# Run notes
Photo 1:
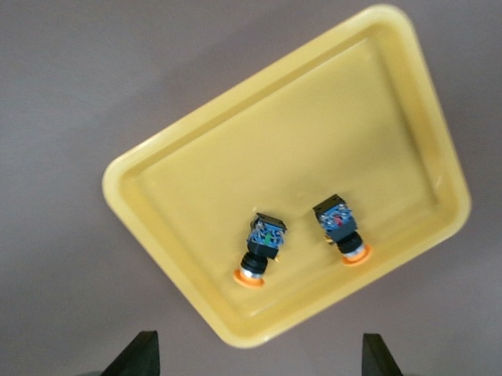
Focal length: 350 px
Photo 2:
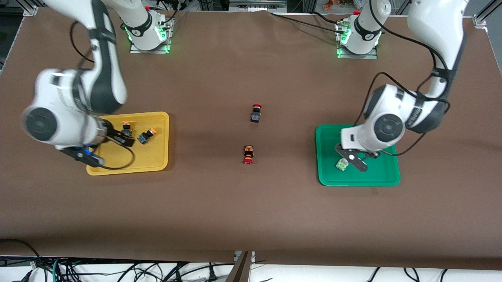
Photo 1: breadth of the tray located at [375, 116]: 13.4 inches
